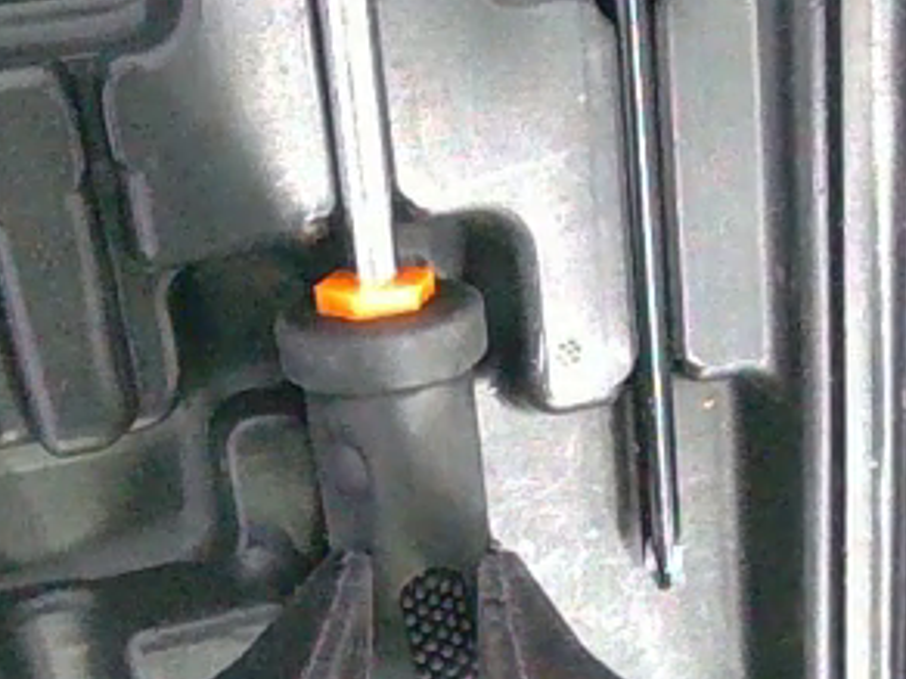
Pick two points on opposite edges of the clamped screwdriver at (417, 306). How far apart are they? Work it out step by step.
Physical size ≈ 2.0 cm
Edge pixels: (305, 308), (481, 305)
Size in the image = √((481 − 305)² + (308 − 305)²) = 176 px
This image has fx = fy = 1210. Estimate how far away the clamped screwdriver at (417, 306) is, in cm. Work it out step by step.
Depth = focal length × physical size / size in the image = 1210 × 2.0 / 176 = 13.8 cm
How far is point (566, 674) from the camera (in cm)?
10.2
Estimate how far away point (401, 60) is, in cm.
13.4
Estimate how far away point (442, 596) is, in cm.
14.4
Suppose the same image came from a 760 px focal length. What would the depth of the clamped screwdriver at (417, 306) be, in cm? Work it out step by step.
Depth = focal length × physical size / size in the image = 760 × 2.0 / 176 = 8.6 cm
